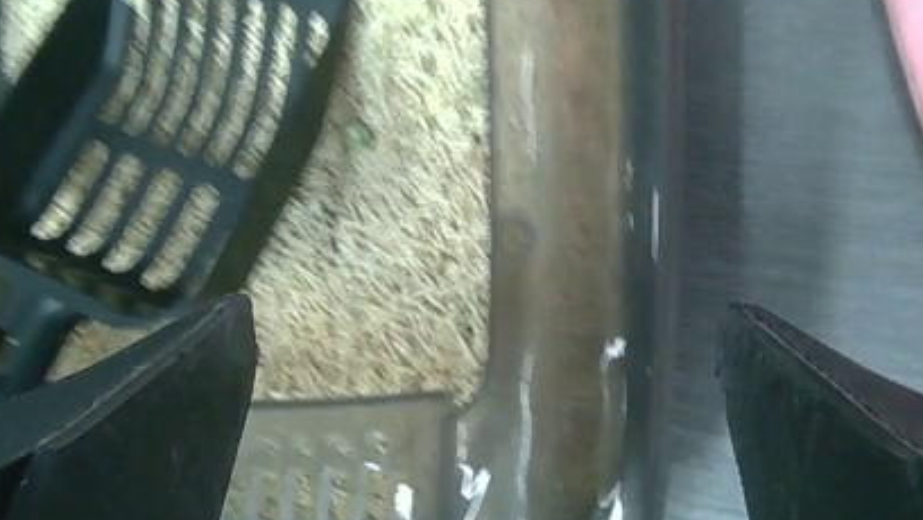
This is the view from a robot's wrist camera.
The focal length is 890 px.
Query: Find the scoop. Give the pixel, then the depth in cm.
Result: (157, 123), 28.1 centimeters
